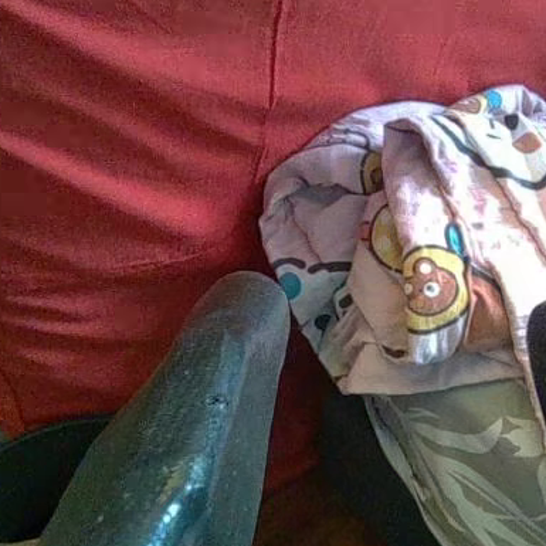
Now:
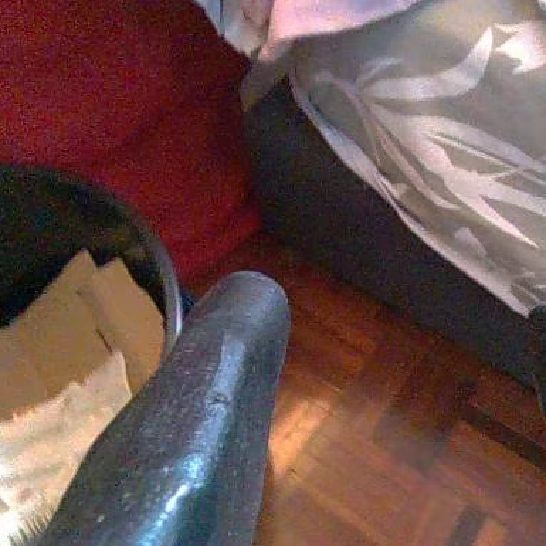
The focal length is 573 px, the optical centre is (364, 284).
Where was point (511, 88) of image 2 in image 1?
[511, 464]
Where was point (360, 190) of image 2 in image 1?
[396, 481]
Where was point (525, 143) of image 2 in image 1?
[520, 503]
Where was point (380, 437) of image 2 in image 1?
out of view
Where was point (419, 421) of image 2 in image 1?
out of view
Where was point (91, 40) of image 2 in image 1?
hidden
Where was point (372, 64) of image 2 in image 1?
[417, 410]
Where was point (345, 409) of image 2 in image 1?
out of view
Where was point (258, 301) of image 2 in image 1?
on the gripper
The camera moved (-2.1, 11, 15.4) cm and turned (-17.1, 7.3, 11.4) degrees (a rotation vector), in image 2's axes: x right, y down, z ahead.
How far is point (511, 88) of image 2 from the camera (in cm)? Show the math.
In image 1: (511, 464)
Lens distortion: small
Corrected for the turn = (511, 464) rotated by (17.1, -7.3, -11.4) degrees = (445, 263)
Shift in y = 263 - 88 = 175 px
Pixels from centre = 263 - 284 = -21 px
Depth = (focal length × move down - pixels from centre × move ahead) / shift = (573 × 11 - (-21) × 15.4) / 175 = (6303 - (-323.4)) / 175 = 6626.4 / 175 = 37.9 cm
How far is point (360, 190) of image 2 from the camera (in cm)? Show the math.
In image 1: (396, 481)
Lens distortion: small
Corrected for the turn = (396, 481) rotated by (17.1, -7.3, -11.4) degrees = (343, 301)
Shift in y = 301 - 190 = 111 px
Pixels from centre = 301 - 284 = 17 px
Depth = (focal length × move down - pixels from centre × move ahead) / shift = (573 × 11 - 17 × 15.4) / 111 = (6303 - 261.8) / 111 = 6041.2 / 111 = 54.4 cm
